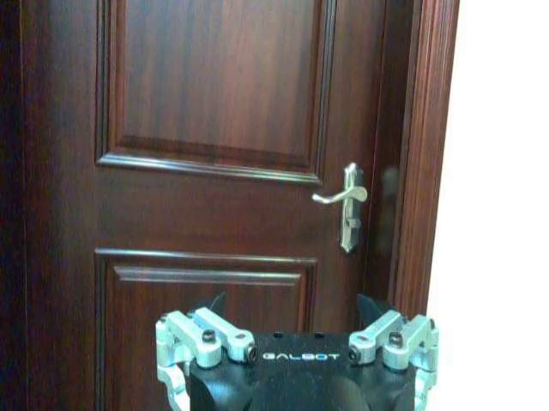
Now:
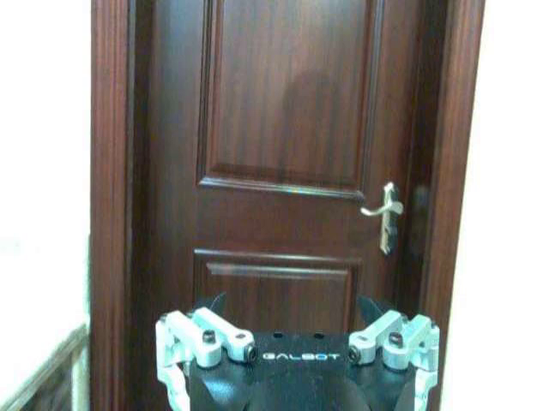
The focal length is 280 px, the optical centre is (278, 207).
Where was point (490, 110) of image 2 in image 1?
[471, 70]
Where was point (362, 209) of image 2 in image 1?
[317, 196]
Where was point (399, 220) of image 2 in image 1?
[363, 209]
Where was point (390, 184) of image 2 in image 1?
[352, 165]
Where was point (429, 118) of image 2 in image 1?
[398, 80]
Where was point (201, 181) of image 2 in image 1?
[102, 159]
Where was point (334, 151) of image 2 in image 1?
[281, 123]
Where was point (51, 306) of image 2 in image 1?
out of view
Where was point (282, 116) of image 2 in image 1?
[212, 76]
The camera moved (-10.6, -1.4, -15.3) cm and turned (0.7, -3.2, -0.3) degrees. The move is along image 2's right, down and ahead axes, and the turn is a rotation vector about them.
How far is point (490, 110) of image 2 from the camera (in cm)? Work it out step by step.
Same point in image 1: (471, 70)
Lens distortion: small, but non-square pixels can throw off triangulation
Depth by eye ≈ 67.5 cm
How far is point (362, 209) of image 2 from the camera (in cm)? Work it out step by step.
Same point in image 1: (317, 196)
Lens distortion: small
Without the rotation = (317, 196) rotated by (-0.7, 3.2, 0.3) degrees = (333, 200)
Parallax in x = 333 − 362 = -29 px
Pixels from centre = 333 − 278 = 55 px
Depth = (focal length × move right − pixels from centre × move ahead) / parallax = (280 × (-10.6) − 55 × (-15.3)) / (-29) = (-2968 − (-841.5)) / (-29) = -2126.5 / (-29) = 73.3 cm
